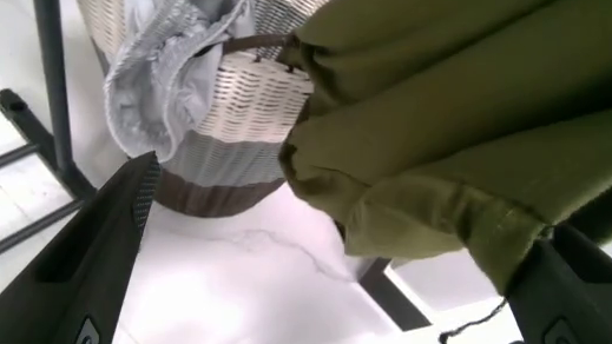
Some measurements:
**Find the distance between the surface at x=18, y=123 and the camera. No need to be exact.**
680 mm

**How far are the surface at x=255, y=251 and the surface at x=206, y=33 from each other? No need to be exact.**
537 mm

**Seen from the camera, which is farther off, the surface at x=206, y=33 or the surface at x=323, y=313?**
The surface at x=323, y=313

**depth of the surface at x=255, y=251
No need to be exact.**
797 mm

